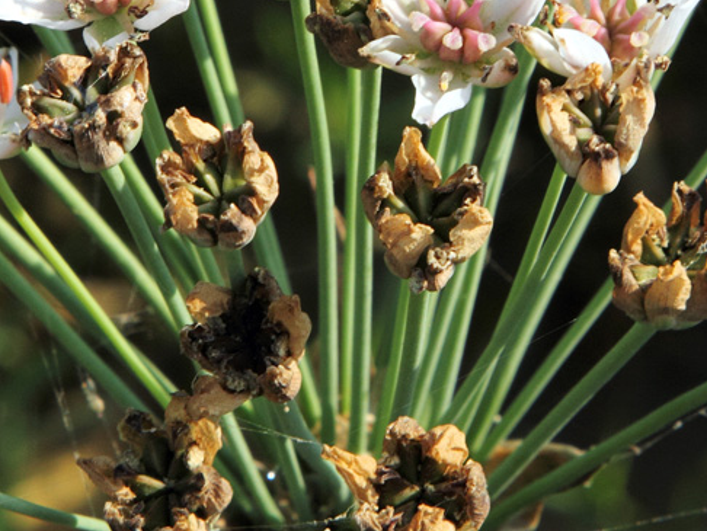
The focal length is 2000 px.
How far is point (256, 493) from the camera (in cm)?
18.4
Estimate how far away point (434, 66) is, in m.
0.178
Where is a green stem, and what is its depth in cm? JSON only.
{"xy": [323, 216], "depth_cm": 18.3}
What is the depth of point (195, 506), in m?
0.168
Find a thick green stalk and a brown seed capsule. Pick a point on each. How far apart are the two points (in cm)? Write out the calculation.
Thick green stalk: at (639, 434), depth ≈ 17.7 cm
Brown seed capsule: at (425, 216), depth ≈ 17.1 cm
Offset across the image ≈ 2.7 cm
Depth offset = 17.7 - 17.1 = 0.6 cm
Straight-line distance = sqrt(offset across the image^2 + depth offset^2) = sqrt(2.7^2 + 0.6^2) = 2.8 cm
